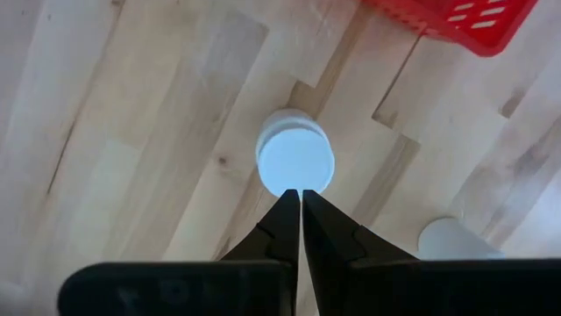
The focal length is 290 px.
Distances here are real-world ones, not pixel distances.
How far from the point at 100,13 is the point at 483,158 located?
0.28 m

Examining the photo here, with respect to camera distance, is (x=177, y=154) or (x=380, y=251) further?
(x=177, y=154)

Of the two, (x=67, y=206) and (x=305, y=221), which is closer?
(x=305, y=221)

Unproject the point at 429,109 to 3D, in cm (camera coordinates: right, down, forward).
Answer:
(10.4, -3.3, 19.6)

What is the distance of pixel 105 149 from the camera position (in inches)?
7.94

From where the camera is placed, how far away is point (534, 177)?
0.685 feet

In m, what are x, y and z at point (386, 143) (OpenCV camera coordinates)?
(0.077, -0.010, 0.201)

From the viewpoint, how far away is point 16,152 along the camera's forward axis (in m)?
0.20

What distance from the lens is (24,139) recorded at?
0.20 meters

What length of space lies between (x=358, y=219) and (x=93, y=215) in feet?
0.66

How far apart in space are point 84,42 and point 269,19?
0.12 metres

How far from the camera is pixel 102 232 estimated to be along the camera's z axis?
218 mm

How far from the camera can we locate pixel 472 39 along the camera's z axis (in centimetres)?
13.1

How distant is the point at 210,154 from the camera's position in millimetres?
203

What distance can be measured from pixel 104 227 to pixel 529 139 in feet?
1.05

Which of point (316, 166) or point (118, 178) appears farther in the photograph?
point (118, 178)

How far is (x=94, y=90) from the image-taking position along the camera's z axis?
191mm
